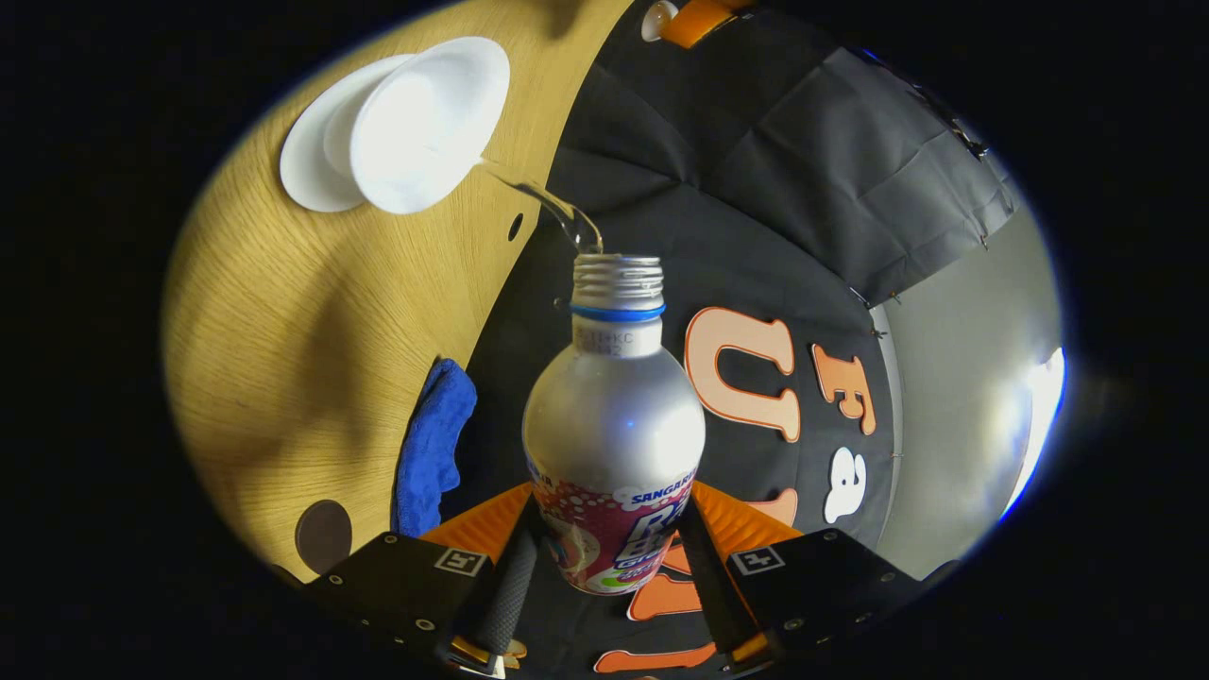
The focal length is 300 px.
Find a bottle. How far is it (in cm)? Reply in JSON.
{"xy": [615, 416], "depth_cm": 7.2}
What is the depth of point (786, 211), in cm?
68.2
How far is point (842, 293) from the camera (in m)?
0.850
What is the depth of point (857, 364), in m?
0.794
